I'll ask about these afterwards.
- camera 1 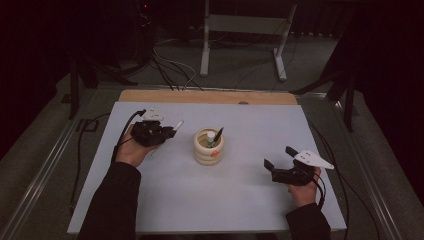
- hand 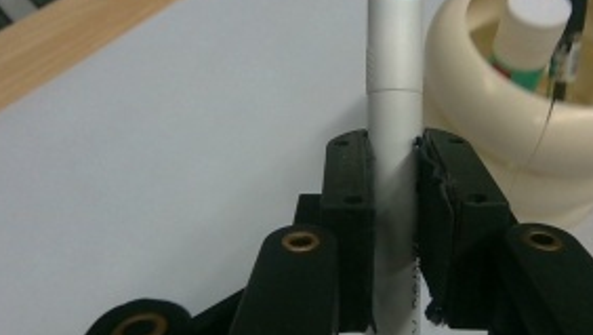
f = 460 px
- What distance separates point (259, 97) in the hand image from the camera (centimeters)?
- 28.9 centimetres
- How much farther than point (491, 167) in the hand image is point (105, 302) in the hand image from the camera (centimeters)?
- 5.6 centimetres
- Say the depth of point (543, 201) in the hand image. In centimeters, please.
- 17.9 centimetres
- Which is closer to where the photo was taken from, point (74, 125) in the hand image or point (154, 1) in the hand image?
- Point (74, 125) in the hand image
